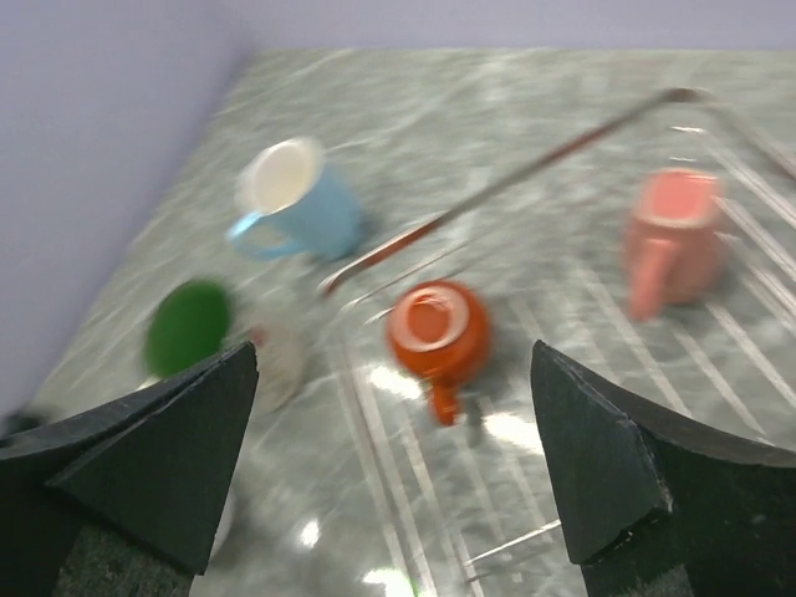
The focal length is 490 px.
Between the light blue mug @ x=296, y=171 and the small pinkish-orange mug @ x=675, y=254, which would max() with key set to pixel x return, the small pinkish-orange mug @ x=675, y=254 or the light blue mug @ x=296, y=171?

the small pinkish-orange mug

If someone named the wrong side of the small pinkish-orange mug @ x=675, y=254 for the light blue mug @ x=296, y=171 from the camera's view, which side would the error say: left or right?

right

